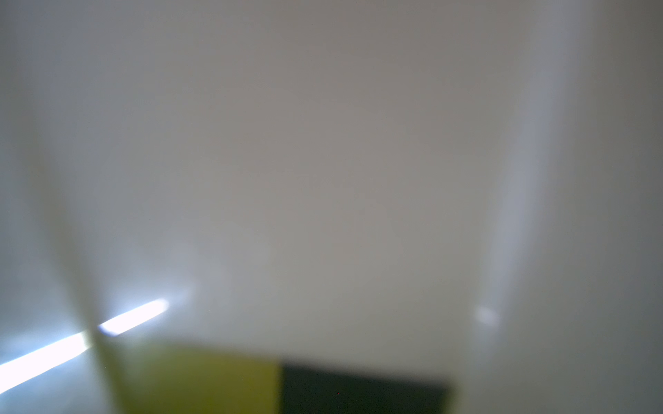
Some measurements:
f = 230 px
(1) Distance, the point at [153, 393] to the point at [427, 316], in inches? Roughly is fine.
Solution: 11 in.
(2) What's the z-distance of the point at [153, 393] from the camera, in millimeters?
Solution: 240 mm.
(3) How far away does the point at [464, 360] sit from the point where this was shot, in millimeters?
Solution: 152 mm.
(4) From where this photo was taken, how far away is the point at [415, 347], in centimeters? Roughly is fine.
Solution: 9 cm.
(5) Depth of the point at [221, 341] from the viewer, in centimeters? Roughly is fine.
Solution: 8 cm.
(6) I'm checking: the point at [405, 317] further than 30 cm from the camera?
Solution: No.
